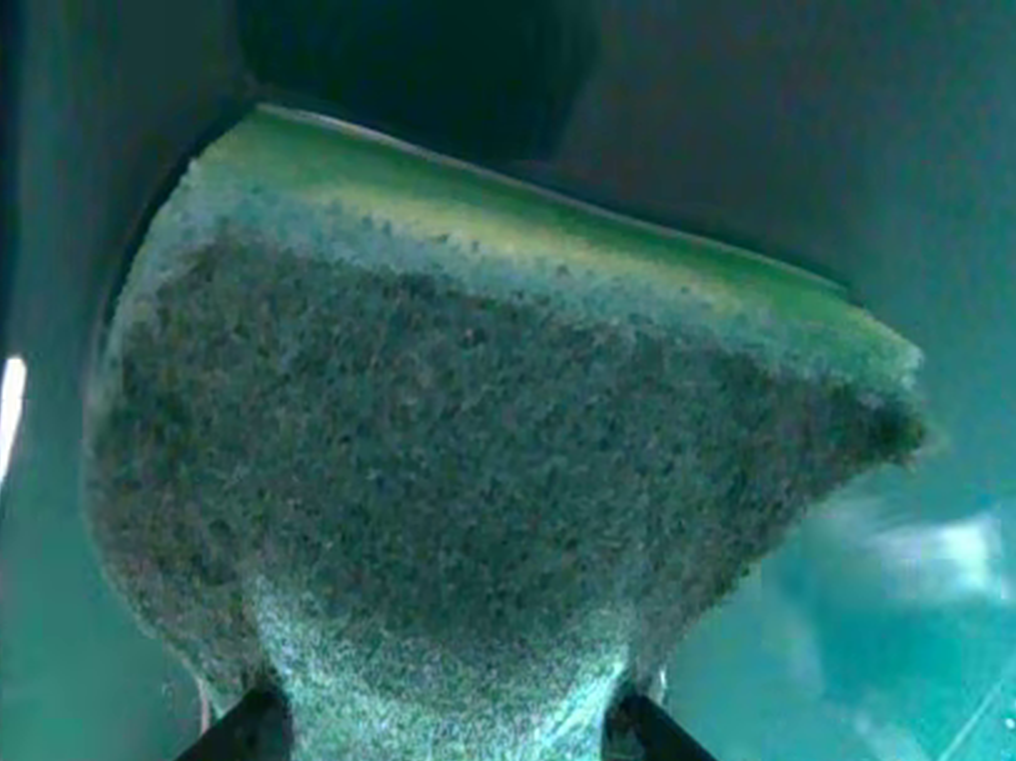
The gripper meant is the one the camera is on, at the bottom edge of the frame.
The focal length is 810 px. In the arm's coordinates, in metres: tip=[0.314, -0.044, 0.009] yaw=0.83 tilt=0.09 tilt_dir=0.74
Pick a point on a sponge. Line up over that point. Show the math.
Sponge: at (468, 475)
Going straight down, the gripper lands at: (440, 737)
Offset right in the picture: about 0.002 m
Offset up in the picture: about 0.040 m
Picture right, in the arm's axes = (cos(yaw), sin(yaw)) = (cos(0.83), sin(0.83)) = (0.675, 0.738)
Picture up, in the arm's axes = (-sin(yaw), cos(yaw)) = (-0.738, 0.675)
Move = offset right * picture right + offset up * picture up = 0.002 * (0.675, 0.738) + 0.040 * (-0.738, 0.675) = (-0.028, 0.028) m
New position = tip + move = (0.314, -0.044) + (-0.028, 0.028) = (0.286, -0.016) m
Distance to move = sqrt((-0.028)^2 + 0.028^2) = 0.040 m
Already lined up (within 0.02 m)? 0.040 >= 0.02, so no
